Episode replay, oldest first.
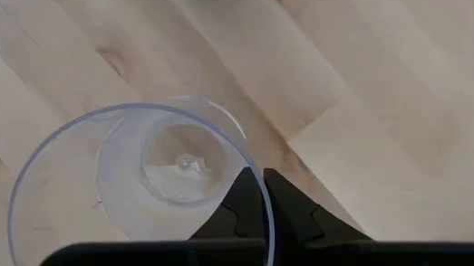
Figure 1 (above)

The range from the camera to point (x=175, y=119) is 169 millimeters.
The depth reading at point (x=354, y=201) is 172 millimeters.
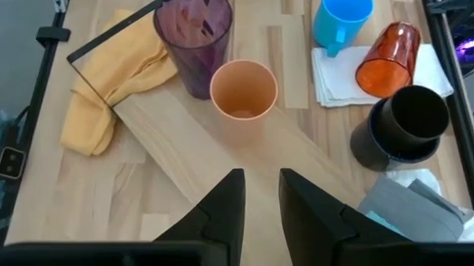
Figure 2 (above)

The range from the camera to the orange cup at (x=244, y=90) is 407 millimeters.
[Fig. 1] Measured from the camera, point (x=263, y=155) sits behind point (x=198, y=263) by 135 millimeters.
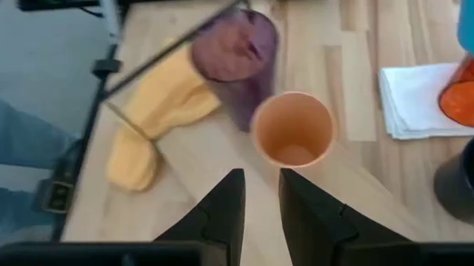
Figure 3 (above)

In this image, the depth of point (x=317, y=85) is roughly 480 millimeters.
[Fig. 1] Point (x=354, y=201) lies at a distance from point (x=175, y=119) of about 115 millimeters.
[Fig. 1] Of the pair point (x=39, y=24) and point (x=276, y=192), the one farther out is point (x=39, y=24).
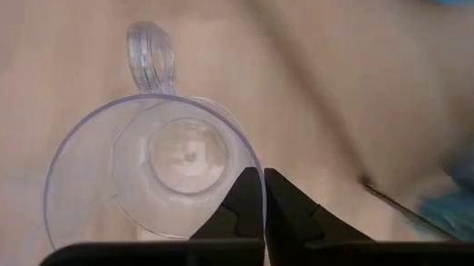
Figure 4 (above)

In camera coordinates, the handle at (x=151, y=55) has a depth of 272 millimeters.
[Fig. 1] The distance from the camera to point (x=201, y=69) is 166 millimeters.
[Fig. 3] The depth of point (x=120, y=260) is 35 millimeters.
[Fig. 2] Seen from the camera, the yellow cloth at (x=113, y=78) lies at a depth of 489 millimeters.
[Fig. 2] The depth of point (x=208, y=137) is 454 millimeters.
